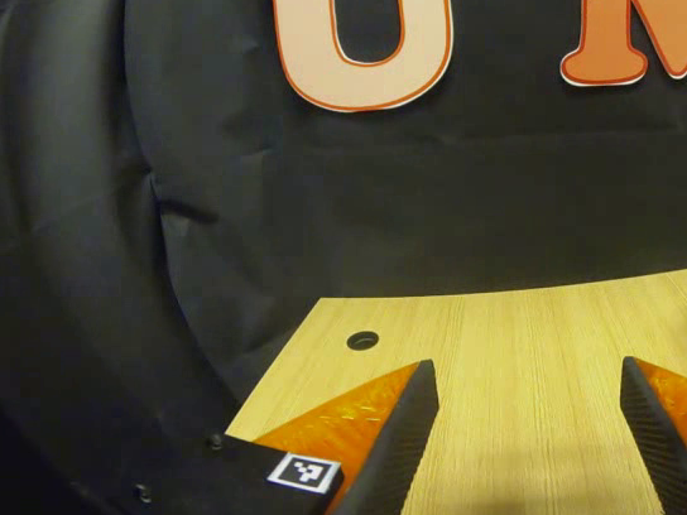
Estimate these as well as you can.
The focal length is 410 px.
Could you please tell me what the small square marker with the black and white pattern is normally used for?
Visual tracking by a camera
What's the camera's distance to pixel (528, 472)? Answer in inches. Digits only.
13.4
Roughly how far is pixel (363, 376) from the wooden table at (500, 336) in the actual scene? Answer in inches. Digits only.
8.3
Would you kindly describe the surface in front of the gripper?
It is a light wooden tabletop with visible grain and a small round dark fitting.
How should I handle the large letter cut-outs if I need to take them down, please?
Gently, to avoid bending or tearing them
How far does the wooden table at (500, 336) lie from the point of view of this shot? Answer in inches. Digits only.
21.7
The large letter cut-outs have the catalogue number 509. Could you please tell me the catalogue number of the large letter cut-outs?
The catalogue number of the large letter cut-outs is 509.
